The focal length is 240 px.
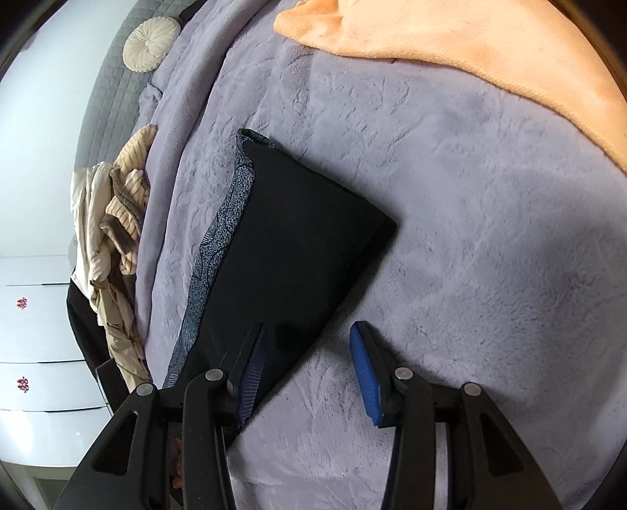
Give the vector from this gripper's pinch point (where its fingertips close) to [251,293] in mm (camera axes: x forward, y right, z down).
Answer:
(27, -40, -19)

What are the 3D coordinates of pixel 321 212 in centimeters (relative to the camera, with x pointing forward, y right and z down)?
(11.2, 0.5, -2.6)

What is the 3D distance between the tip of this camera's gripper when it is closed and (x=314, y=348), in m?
0.009

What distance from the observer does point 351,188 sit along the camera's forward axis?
0.385 ft

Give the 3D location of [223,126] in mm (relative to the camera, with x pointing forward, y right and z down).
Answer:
(197, -84, -137)

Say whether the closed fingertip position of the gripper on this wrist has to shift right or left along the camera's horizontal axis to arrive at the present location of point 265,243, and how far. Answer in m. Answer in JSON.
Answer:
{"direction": "left", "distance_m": 0.028}

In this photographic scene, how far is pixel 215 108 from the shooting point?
211 mm

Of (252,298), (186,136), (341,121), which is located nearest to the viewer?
(341,121)

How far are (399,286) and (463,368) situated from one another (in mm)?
43

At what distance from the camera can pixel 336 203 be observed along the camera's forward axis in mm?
105

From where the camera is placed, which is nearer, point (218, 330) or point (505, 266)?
point (505, 266)

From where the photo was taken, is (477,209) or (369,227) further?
(369,227)

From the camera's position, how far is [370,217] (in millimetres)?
97

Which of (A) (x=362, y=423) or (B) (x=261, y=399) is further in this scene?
(B) (x=261, y=399)

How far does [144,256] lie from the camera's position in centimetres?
36.3

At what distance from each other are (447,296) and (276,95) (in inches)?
6.96

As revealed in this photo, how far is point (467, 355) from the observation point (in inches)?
2.81

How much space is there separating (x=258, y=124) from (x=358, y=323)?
164mm

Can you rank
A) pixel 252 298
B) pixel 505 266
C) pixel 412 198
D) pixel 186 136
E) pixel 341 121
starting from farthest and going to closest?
1. pixel 186 136
2. pixel 252 298
3. pixel 341 121
4. pixel 412 198
5. pixel 505 266

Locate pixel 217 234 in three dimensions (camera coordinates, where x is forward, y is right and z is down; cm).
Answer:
(18.8, -7.6, -2.7)

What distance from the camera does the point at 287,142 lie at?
147 millimetres

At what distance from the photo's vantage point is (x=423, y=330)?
0.09 meters

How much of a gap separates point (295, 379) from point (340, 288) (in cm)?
7.0

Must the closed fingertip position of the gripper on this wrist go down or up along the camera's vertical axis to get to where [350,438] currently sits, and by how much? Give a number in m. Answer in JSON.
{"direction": "down", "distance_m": 0.057}

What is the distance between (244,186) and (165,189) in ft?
0.70

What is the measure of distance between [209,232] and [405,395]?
19.2cm

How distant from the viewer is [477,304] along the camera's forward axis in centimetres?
7.0
